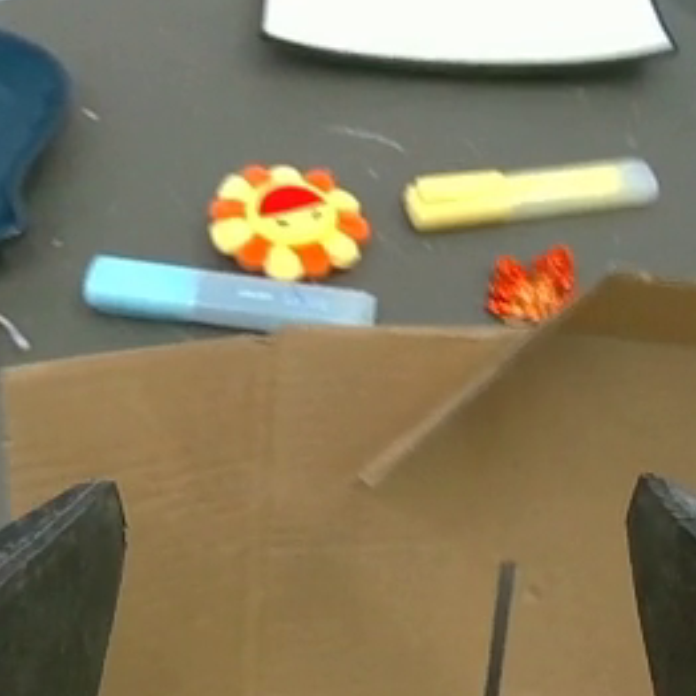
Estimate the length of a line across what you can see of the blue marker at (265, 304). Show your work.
Real span ≈ 11.6 cm
Endpoints: (86, 282), (374, 318)
Span in pixels = sqrt((374 - 86)^2 + (318 - 282)^2) = 290 px
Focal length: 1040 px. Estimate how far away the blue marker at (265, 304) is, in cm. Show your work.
Distance = focal length * real span / span in pixels = 1040 * 11.6 / 290 = 41.6 cm
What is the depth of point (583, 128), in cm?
52.2
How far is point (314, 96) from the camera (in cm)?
52.7
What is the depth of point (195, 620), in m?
0.225
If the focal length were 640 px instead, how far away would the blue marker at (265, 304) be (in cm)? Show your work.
Distance = focal length * real span / span in pixels = 640 * 11.6 / 290 = 25.6 cm
